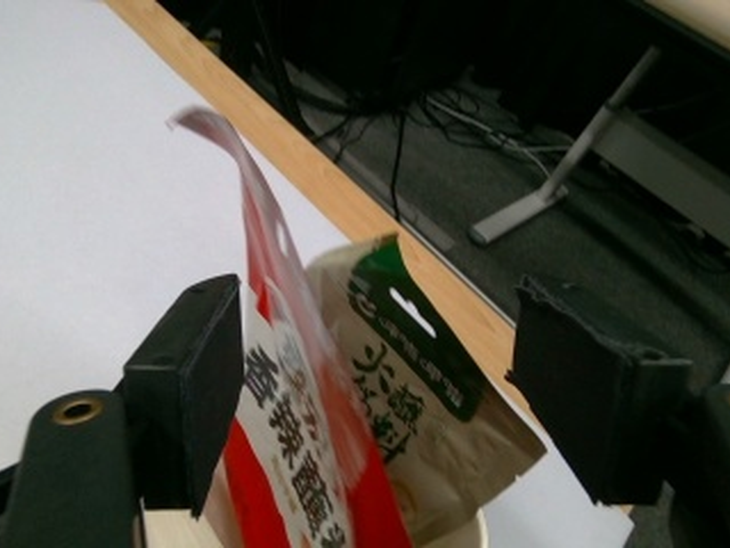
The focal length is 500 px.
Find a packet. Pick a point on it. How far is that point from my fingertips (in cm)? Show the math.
Where the fingertips would meet: at (376, 303), depth ≈ 11.2 cm
Packet: at (457, 439), depth ≈ 18.2 cm
Ahead = object depth − fingertip depth = 18.2 − 11.2 = 7.0 cm
Right of the fingertips ≈ 3.5 cm
Down from the fingertips ≈ 5.4 cm
Straight-line distance = √(ahead² + right² + down²) = √(7.0² + 3.5² + 5.4²) = 9.5 cm
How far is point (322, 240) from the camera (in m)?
0.421
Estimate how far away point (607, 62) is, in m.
1.714
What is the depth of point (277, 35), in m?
1.519
